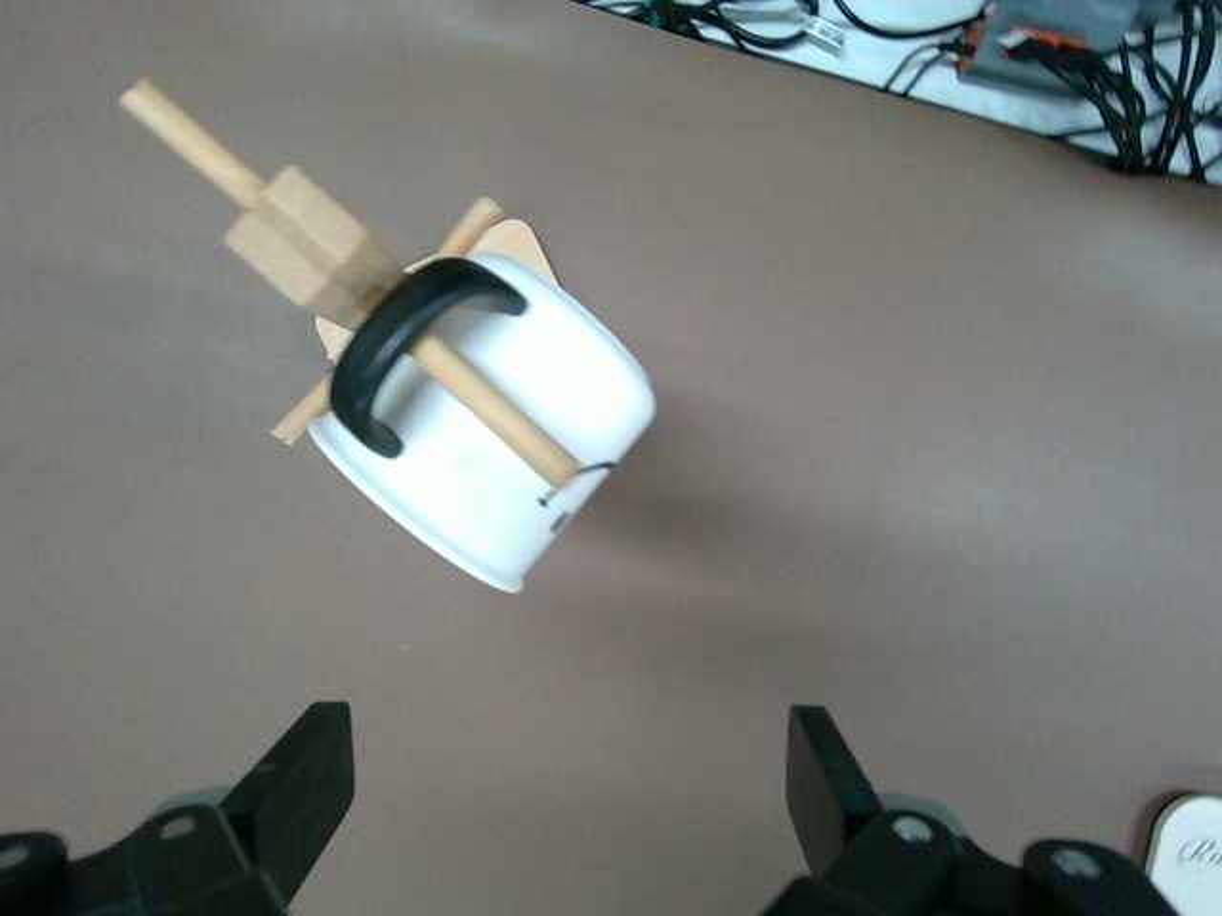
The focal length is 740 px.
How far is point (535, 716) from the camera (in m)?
0.524
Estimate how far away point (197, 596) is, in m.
0.506
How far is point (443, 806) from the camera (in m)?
0.521
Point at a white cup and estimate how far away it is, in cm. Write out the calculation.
Position in the image: (443, 478)
Opposite edges: (395, 518), (568, 294)
Span in pixels = √((568 - 395)² + (518 - 294)²) = 283 px
Actual span ≈ 8.8 cm
Depth = focal length · actual span / span in pixels = 740 · 8.8 / 283 = 23.0 cm
